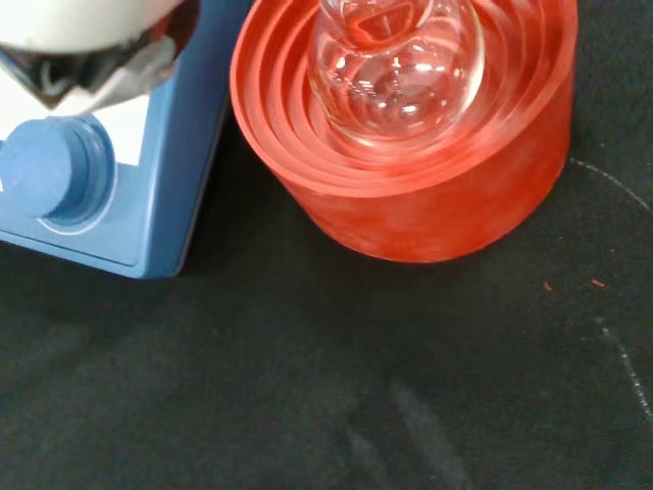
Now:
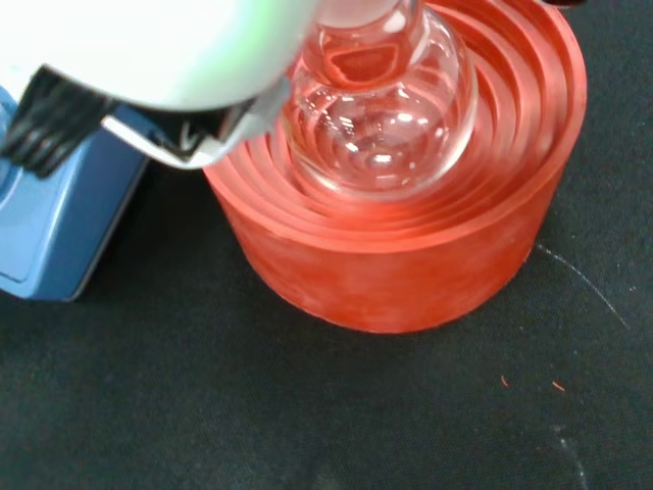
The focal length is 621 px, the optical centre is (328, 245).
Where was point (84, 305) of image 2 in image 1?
[185, 278]
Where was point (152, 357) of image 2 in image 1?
[245, 311]
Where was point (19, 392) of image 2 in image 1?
[148, 353]
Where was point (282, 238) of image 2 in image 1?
[324, 195]
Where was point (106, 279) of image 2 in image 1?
[199, 253]
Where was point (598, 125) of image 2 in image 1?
[617, 33]
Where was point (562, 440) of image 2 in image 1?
[605, 329]
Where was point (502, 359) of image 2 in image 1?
[544, 268]
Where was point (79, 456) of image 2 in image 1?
[202, 396]
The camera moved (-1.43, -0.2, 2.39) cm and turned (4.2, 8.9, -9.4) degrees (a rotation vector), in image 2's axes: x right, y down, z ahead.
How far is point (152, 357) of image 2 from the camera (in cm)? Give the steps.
In image 1: (245, 311)
Lens distortion: small
Without the rotation = (245, 311) rotated by (-4.2, -8.9, 9.4) degrees = (129, 337)
Parallax in x = 129 - 152 = -23 px
Pixels from centre = 129 - 328 = -199 px
Depth = (focal length · move right - pixels from centre · move ahead) / parallax = (621 · (-1.43) - (-199) · 2.39) / (-23) = (-888.03 - (-475.61)) / (-23) = -412.42 / (-23) = 17.9 cm
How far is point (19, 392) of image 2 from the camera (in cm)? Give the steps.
In image 1: (148, 353)
Lens distortion: small
Without the rotation = (148, 353) rotated by (-4.2, -8.9, 9.4) degrees = (14, 367)
Parallax in y = 367 - 392 = -25 px
Pixels from centre = 367 - 245 = 122 px
Depth = (focal length · move down - pixels from centre · move ahead) / parallax = (621 · (-0.2) - 122 · 2.39) / (-25) = (-124.2 - 291.58) / (-25) = -415.78 / (-25) = 16.6 cm
